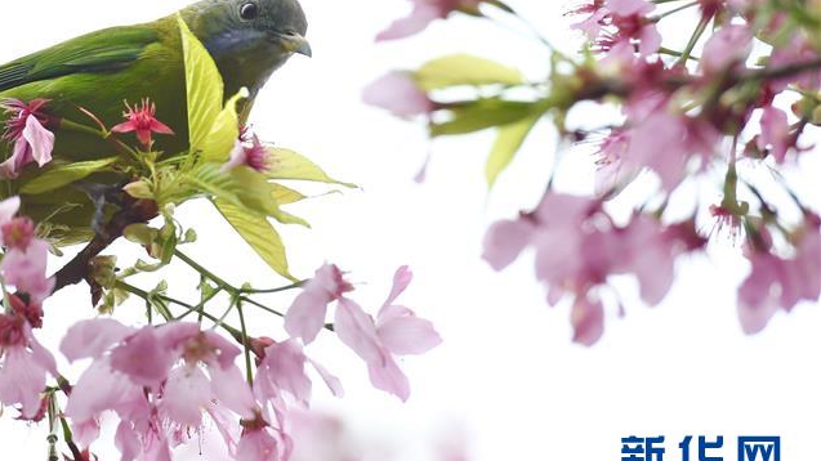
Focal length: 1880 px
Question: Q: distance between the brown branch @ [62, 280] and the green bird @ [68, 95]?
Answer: about 155 millimeters

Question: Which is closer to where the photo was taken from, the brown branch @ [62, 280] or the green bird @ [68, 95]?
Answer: the brown branch

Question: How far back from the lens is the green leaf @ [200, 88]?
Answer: about 448 millimeters

